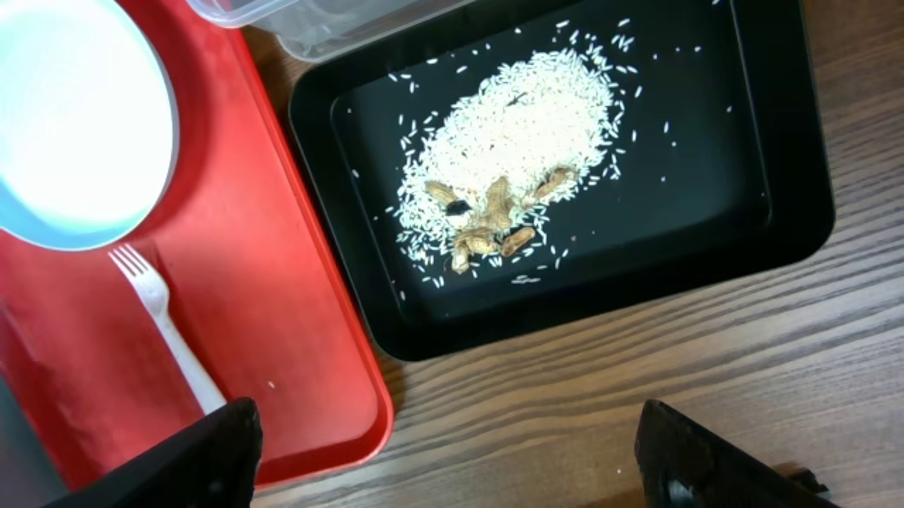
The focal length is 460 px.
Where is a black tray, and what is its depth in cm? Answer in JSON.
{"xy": [719, 170], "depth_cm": 27.8}
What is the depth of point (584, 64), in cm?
27.2
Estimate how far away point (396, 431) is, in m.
0.348
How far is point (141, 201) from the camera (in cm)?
32.3
